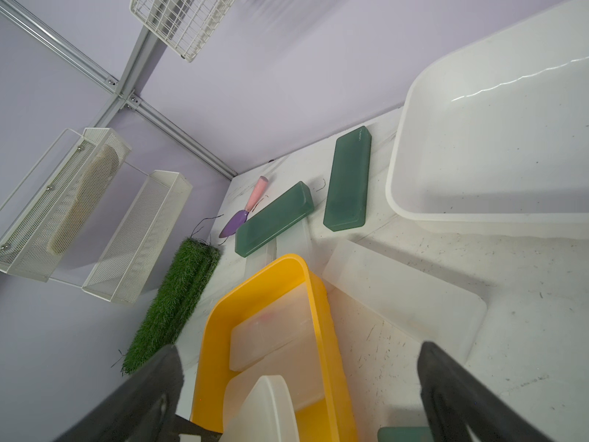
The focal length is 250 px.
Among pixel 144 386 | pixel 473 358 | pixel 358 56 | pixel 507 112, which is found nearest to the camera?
pixel 144 386

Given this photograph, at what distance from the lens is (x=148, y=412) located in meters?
0.08

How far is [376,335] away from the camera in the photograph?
31.6 centimetres

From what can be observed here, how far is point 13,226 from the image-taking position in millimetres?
538

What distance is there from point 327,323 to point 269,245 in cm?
24.0

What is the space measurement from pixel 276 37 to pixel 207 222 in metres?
0.58

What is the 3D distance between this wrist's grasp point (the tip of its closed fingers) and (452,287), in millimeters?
231

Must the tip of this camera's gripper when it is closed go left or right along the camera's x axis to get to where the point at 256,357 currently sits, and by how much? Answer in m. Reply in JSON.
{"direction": "left", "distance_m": 0.063}

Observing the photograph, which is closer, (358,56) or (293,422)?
(293,422)

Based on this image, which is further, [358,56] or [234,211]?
[234,211]

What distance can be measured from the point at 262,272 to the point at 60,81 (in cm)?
71.4

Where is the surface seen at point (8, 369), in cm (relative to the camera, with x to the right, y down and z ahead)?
(-61.7, 30.0, 54.2)

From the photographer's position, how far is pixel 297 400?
0.32 meters

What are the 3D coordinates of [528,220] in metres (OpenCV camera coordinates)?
(0.192, -0.001, 0.202)

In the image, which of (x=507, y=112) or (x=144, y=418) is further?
(x=507, y=112)

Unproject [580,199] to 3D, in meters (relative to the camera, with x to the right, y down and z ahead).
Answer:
(0.276, -0.019, 0.237)

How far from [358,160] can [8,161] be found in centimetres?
76.7

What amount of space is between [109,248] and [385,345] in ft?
2.29

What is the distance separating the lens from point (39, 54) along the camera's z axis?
1.975ft

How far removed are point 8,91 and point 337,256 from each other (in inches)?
32.06

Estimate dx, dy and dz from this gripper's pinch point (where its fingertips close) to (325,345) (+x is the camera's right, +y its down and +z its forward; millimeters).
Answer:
(34, 80, 182)

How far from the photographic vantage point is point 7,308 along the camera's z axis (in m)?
0.55

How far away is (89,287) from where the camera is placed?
2.012ft

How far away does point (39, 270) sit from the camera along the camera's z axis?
1.586 ft

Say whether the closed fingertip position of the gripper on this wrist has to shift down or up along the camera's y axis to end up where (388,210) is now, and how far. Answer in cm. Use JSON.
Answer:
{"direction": "up", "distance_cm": 6.4}

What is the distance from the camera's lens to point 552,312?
22.1 centimetres

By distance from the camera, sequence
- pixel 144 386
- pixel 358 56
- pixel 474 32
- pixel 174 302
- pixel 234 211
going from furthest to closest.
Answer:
pixel 234 211 → pixel 174 302 → pixel 358 56 → pixel 474 32 → pixel 144 386
